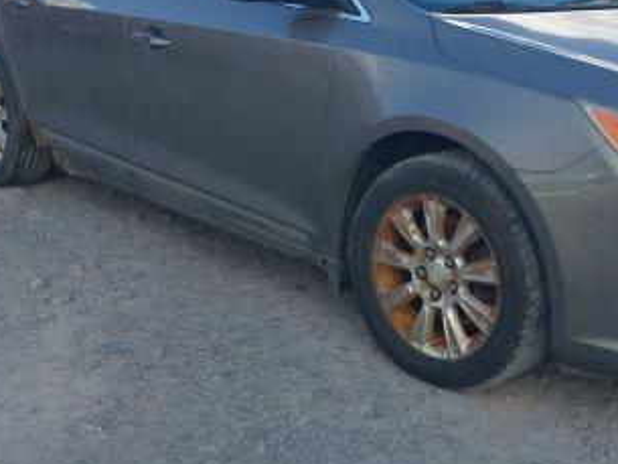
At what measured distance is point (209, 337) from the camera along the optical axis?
409cm

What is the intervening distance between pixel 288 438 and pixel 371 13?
1.40m

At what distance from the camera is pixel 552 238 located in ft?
10.6

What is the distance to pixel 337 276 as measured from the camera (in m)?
4.01

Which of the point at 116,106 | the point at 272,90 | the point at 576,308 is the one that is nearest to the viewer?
the point at 576,308

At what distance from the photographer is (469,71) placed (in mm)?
3471

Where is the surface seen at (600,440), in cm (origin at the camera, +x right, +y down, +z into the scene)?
(84, 60, 334)

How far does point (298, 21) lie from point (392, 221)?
81 centimetres

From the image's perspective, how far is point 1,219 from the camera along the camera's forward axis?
5459 millimetres

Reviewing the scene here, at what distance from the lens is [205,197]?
14.8 feet

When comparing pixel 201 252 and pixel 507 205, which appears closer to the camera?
pixel 507 205

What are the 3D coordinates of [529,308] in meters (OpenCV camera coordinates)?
(0.63, 0.22, 3.34)

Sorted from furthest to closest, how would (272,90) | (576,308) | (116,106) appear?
(116,106) → (272,90) → (576,308)

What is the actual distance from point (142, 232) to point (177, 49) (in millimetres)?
1077

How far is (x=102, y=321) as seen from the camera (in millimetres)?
4251

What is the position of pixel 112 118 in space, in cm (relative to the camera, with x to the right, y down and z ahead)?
(-82, -47, 493)

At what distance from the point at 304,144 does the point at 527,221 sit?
0.97 metres

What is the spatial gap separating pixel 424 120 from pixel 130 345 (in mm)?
1282

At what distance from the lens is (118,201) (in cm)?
574

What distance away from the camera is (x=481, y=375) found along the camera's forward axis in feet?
11.5

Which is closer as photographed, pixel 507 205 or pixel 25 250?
pixel 507 205

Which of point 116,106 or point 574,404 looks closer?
point 574,404

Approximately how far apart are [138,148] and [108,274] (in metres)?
0.52
